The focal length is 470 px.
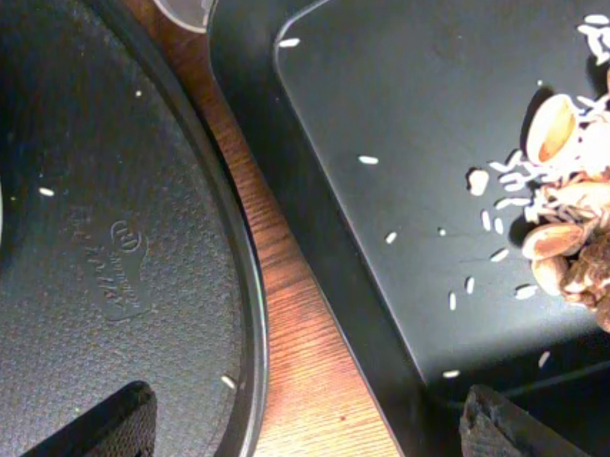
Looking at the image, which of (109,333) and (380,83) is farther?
(109,333)

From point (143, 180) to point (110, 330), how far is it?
0.073 metres

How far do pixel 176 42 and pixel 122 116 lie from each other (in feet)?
0.117

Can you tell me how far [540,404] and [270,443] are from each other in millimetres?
120

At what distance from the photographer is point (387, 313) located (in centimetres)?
18.6

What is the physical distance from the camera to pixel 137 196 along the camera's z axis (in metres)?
0.189

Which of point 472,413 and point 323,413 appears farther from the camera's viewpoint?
point 323,413

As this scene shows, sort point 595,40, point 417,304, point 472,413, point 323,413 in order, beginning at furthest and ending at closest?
point 323,413
point 417,304
point 595,40
point 472,413

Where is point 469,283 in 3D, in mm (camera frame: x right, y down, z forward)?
(63, 21, 177)

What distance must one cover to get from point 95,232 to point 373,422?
147 mm

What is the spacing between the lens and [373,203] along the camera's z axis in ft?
0.576

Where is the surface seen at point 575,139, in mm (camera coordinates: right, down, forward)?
(90, -30, 154)

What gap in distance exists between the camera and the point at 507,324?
0.587ft

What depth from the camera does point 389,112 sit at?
16.6 cm

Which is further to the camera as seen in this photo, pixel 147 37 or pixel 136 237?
pixel 136 237

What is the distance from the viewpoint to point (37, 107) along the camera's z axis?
18.6cm

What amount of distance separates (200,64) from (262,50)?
0.026 m

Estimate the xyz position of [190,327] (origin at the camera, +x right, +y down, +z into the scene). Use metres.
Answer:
(-0.050, 0.043, 0.201)

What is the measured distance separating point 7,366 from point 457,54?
246mm

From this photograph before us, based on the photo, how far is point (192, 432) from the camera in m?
0.216

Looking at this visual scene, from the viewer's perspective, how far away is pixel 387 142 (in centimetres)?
16.8

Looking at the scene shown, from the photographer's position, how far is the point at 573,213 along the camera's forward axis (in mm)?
161

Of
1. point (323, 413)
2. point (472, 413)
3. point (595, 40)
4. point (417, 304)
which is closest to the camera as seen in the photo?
point (472, 413)
